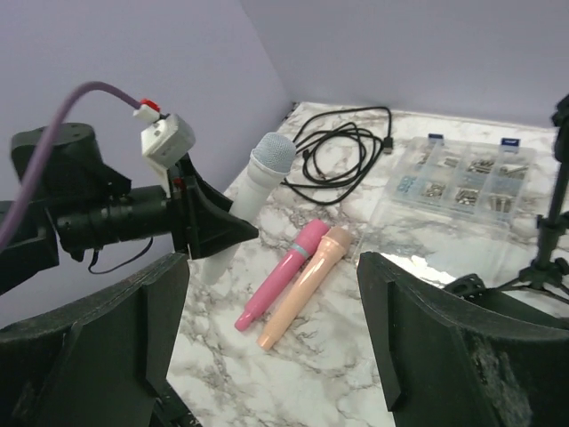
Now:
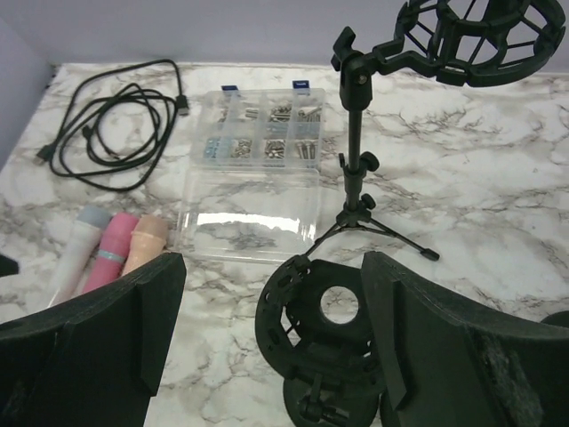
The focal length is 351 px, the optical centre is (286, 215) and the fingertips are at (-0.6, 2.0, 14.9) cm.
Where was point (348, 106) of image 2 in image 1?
[561, 157]
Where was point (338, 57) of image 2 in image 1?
[560, 114]
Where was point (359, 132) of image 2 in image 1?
[565, 188]
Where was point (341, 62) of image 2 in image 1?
[562, 118]
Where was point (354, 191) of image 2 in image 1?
[547, 247]
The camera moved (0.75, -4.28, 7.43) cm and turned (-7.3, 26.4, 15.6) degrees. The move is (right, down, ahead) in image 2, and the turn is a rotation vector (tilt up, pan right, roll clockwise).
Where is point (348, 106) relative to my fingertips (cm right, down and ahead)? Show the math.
Same point in image 1: (561, 157)
Lens distortion: small
With the camera's turn undone = (561, 157) rotated by (7.3, -26.4, -15.6) degrees = (340, 84)
Parallax in y = 84 - 106 = -22 px
Pixels from centre = 84 - 215 = -131 px
Depth = (focal length * move down - pixels from centre * move ahead) / parallax = (351 * (-4.28) - (-131) * 7.43) / (-22) = (-1502.28 - (-973.33)) / (-22) = -528.95 / (-22) = 24.0 cm
Right of the camera = (x - centre x) * depth / focal length = (348 - 286) * 24.0 / 351 = 4.2 cm
Down from the camera = (y - centre y) * depth / focal length = (106 - 215) * 24.0 / 351 = -7.5 cm
Offset = (right, down, depth) - fingertips = (4.2, -7.5, 24.0) - (-0.6, 2.0, 14.9) = (4.8, -9.5, 9.1) cm
Is that point where the fingertips would close? no
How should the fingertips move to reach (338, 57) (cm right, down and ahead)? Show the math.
Same point in image 1: (560, 114)
Lens distortion: small, but the parallax is too slight for a reliable depth
Estimated depth ≈ 22.9 cm
Right of the camera = (x - centre x) * depth / focal length = (338 - 286) * 22.9 / 351 = 3.4 cm
Down from the camera = (y - centre y) * depth / focal length = (57 - 215) * 22.9 / 351 = -10.3 cm
Offset = (right, down, depth) - fingertips = (3.4, -10.3, 22.9) - (-0.6, 2.0, 14.9) = (4.0, -12.3, 8.0) cm
Is that point where the fingertips would close? no
